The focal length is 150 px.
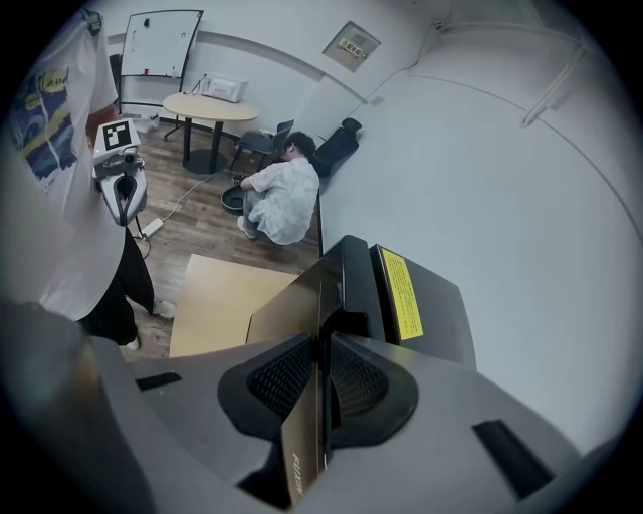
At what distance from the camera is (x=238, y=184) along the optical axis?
1.46 meters

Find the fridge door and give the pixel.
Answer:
(285, 309)

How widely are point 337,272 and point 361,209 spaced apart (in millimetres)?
1365

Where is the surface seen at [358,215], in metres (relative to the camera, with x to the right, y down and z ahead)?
(0.325, -0.393, 1.372)

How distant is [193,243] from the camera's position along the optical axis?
1.06m

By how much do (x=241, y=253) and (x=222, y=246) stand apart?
0.18 meters

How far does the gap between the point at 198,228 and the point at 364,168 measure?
1.71 m

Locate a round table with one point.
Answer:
(206,105)

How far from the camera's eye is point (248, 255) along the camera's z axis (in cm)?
131.3

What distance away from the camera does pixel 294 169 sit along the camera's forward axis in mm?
984

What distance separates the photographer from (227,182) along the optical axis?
1.49 meters

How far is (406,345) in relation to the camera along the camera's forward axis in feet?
0.37

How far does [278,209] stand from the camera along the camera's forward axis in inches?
41.18

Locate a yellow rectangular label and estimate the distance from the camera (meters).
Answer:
[399, 296], 0.120 meters

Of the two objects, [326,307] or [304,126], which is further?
[304,126]

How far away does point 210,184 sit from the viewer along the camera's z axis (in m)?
1.35

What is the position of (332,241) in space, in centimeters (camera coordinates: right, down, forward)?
(9.6, -17.4, 164.1)

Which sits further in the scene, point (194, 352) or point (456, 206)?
point (456, 206)

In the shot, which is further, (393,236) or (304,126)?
(304,126)

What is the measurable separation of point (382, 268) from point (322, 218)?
1.90m

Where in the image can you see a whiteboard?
[162, 45]
